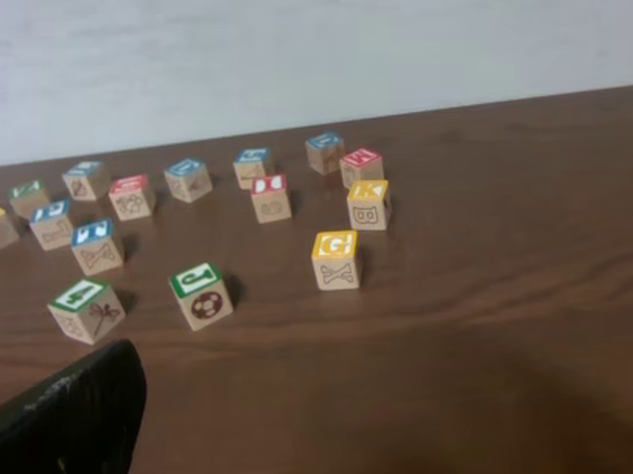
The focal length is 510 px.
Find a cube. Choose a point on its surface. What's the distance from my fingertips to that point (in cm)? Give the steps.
Where the fingertips would meet: pixel (384, 377), depth ≈ 9.5 cm
Cube: pixel (198, 285), depth ≈ 33.6 cm
Ahead = object depth - fingertip depth = 33.6 - 9.5 = 24.1 cm
Right of the fingertips ≈ -12.5 cm
Down from the fingertips ≈ 2.7 cm
Straight-line distance = sqrt(ahead^2 + right^2 + down^2) = sqrt(24.1^2 + (-12.5)^2 + 2.7^2) = 27.3 cm
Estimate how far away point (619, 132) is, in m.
0.516
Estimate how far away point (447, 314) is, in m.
0.330
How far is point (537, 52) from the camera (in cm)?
59.3
